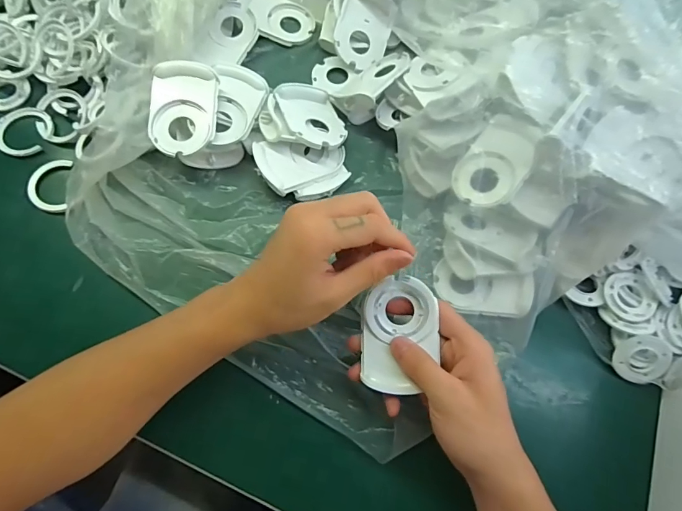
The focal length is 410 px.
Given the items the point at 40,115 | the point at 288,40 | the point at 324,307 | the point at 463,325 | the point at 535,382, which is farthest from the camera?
the point at 288,40

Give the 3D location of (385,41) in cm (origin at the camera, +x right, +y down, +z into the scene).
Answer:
(4.8, -23.0, 44.3)

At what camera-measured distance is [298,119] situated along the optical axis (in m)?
0.39

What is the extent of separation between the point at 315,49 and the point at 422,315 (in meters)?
0.33

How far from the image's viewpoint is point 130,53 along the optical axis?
406 millimetres

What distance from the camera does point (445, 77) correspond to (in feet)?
1.26

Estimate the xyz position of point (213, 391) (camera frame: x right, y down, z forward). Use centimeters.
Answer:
(-10.6, 11.3, 34.2)

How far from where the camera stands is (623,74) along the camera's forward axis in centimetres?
35.9

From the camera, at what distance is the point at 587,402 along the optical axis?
35.7 centimetres

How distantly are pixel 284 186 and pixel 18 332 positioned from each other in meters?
0.25

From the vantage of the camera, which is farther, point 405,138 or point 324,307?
point 405,138

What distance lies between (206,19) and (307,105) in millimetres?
126

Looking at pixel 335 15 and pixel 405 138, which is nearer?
pixel 405 138

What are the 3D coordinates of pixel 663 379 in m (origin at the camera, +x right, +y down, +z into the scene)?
(0.273, 0.105, 0.349)

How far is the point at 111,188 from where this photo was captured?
37.2 centimetres

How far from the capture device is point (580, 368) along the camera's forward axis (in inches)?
14.51

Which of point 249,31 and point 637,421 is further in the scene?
point 249,31

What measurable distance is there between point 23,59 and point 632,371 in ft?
2.07

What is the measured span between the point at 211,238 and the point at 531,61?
1.047 ft

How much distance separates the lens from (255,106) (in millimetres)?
389

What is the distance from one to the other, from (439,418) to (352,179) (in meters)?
0.23

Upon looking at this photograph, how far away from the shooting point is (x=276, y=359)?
345mm

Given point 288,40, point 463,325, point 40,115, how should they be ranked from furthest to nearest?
point 288,40, point 40,115, point 463,325
